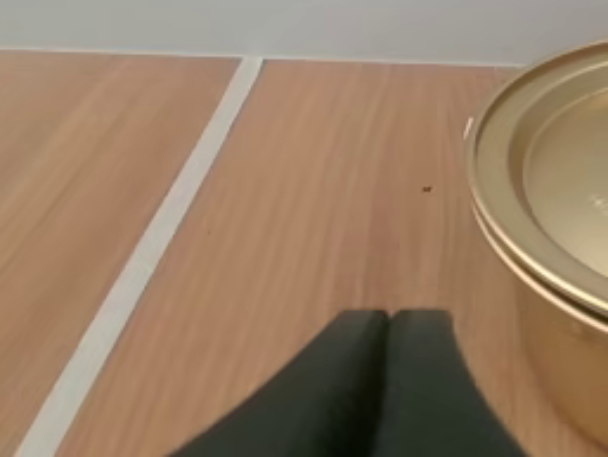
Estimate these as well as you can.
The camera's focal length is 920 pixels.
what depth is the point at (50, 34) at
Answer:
53.5 cm
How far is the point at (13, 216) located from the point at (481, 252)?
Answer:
19.4 cm
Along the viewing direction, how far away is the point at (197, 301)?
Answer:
35.6 cm
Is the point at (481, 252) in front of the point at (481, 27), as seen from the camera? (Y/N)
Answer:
Y
